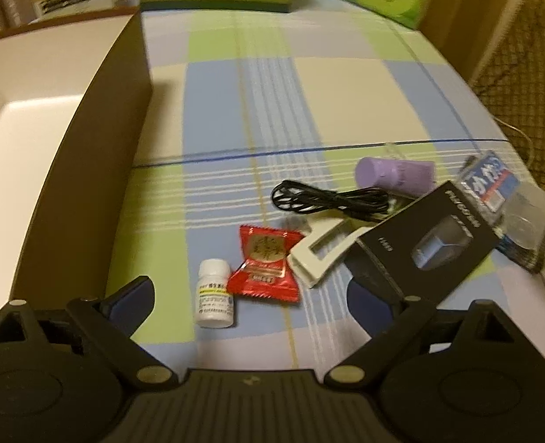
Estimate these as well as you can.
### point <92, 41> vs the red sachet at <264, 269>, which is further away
point <92, 41>

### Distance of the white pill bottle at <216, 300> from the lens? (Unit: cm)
~22.0 cm

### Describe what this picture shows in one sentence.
Black gripper fingers reach toward a cluster of small objects on a striped or checked cloth, with a large white, dark-sided container on the left.

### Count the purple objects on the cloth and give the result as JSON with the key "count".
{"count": 1}

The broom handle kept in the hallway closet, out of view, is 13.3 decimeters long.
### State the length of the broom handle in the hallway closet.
The broom handle is 13.3 decimeters long.

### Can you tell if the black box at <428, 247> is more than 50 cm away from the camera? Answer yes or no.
no

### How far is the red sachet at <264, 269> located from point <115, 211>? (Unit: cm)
~14.1 cm

